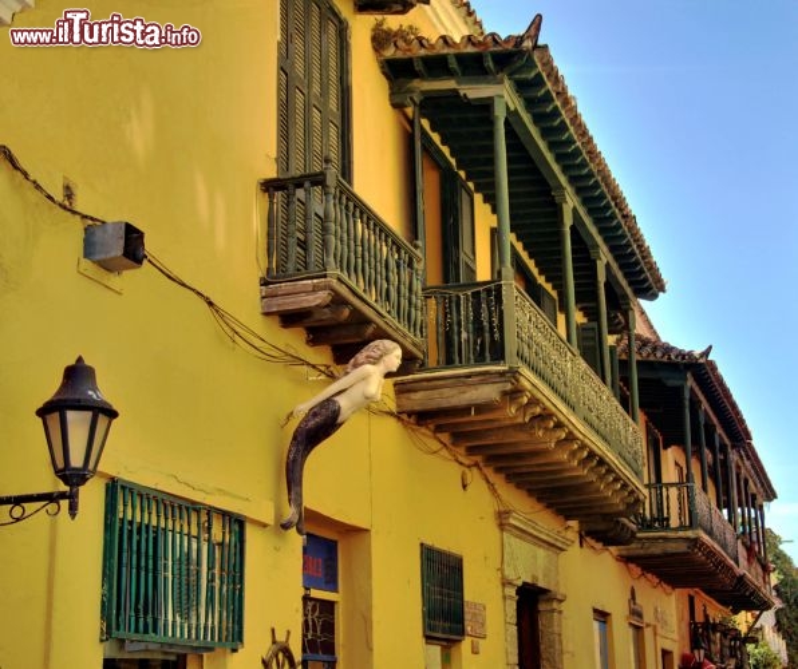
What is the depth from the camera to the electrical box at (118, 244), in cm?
701.6
